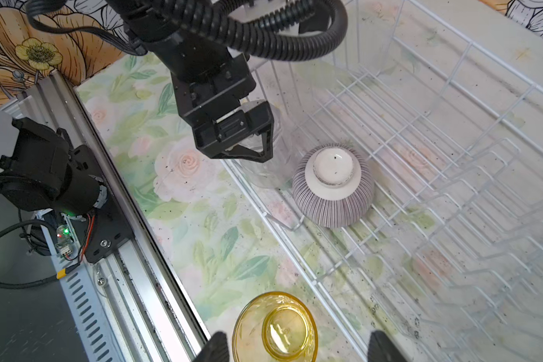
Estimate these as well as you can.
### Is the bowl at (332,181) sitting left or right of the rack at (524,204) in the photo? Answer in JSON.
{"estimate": "left"}

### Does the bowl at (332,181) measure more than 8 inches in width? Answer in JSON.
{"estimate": false}

